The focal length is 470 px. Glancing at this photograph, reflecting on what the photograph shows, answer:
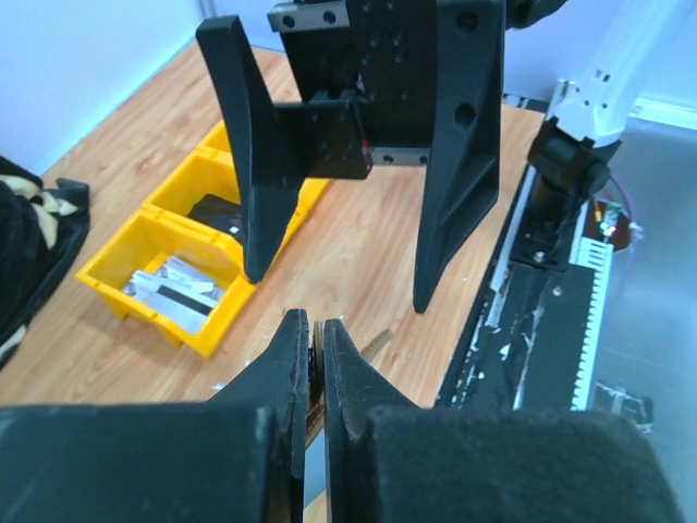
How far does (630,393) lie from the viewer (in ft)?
1.68

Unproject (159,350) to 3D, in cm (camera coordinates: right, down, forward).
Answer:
(-22.9, 10.7, 55.5)

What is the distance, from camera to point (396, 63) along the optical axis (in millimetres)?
203

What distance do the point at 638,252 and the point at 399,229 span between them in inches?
12.10

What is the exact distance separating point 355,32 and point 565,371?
460mm

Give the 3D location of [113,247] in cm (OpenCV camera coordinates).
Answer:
(-28.8, -1.7, 56.0)

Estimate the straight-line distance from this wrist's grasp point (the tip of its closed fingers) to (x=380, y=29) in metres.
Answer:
0.13

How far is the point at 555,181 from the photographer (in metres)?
0.57

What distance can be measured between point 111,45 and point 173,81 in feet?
0.39

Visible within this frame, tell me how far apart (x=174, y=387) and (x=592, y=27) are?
2.652ft

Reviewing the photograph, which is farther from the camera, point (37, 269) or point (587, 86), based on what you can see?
point (37, 269)

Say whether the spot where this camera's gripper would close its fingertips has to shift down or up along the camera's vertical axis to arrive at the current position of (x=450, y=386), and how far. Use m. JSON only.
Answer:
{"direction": "down", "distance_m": 0.118}

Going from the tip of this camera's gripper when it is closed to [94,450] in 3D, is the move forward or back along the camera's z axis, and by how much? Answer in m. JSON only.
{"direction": "back", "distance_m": 0.118}

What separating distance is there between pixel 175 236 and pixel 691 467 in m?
0.60

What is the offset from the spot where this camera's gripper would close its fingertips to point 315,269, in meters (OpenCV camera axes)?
(-0.035, -0.009, 0.470)

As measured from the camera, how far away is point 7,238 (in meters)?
0.52

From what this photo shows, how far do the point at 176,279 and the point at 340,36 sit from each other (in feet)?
1.51

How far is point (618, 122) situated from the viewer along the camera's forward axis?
51.1 centimetres

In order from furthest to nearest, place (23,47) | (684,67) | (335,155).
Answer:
1. (684,67)
2. (23,47)
3. (335,155)

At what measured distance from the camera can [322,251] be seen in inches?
25.01

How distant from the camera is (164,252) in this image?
0.63 meters

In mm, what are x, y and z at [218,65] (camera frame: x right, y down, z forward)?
(-59, -88, 209)

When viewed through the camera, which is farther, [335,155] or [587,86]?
[587,86]

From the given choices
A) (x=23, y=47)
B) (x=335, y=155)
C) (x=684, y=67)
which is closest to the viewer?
(x=335, y=155)

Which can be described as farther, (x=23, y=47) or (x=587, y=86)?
(x=23, y=47)

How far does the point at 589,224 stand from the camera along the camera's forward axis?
0.65 meters

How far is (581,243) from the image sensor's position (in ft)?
2.07
